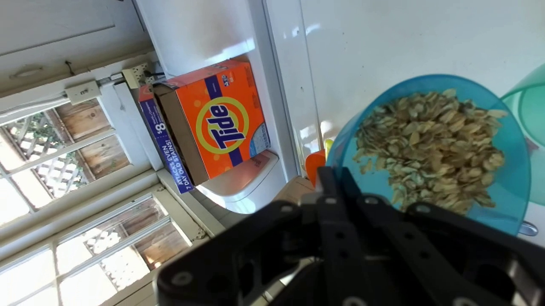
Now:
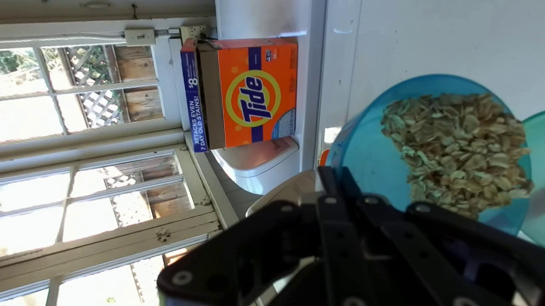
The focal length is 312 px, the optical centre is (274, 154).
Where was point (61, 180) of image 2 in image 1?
[43, 260]
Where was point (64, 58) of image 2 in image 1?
[3, 133]
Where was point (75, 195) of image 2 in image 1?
[64, 271]
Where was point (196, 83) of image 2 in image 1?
[163, 128]
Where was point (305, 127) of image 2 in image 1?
[279, 136]
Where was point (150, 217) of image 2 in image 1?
[145, 270]
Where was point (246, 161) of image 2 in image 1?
[232, 185]
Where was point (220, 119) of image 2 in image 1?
[197, 154]
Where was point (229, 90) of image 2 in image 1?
[198, 124]
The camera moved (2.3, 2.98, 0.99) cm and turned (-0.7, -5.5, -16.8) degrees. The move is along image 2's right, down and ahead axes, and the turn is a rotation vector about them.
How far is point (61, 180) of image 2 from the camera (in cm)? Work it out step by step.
In image 1: (43, 260)
Lens distortion: small
Without the rotation = (43, 260) rotated by (0.7, 5.5, 16.8) degrees = (68, 187)
Disparity in x = 68 - 61 = 7 px, too small to triangulate
Depth ~ 129.5 cm
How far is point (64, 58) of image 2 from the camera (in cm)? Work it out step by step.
In image 1: (3, 133)
Lens distortion: small
Without the rotation = (3, 133) rotated by (0.7, 5.5, 16.8) degrees = (67, 63)
Disparity in y = 63 - 58 = 5 px, too small to triangulate
Depth ~ 239.1 cm
